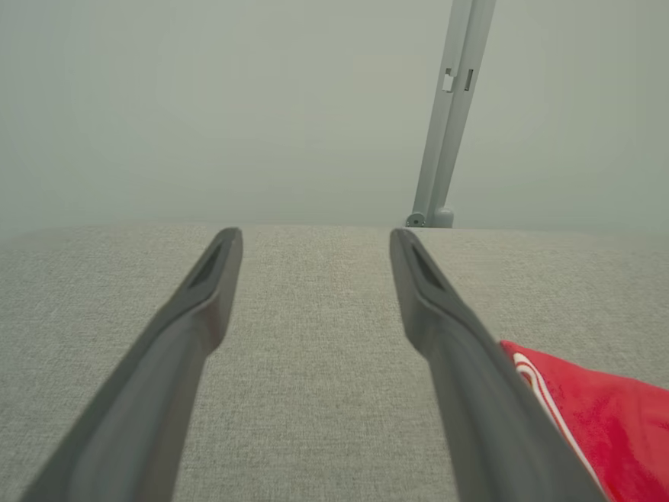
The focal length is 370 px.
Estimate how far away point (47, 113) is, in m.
0.615
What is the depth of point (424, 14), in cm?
56.2
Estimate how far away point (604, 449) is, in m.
0.167
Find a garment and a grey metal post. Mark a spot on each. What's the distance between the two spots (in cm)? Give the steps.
Garment: pixel (656, 431), depth ≈ 17.4 cm
Grey metal post: pixel (453, 95), depth ≈ 62.9 cm
Offset across the image ≈ 32.4 cm
Depth offset = 62.9 − 17.4 = 45.5 cm
Distance = √(offset across the image² + depth offset²) = √(32.4² + 45.5²) = 55.9 cm
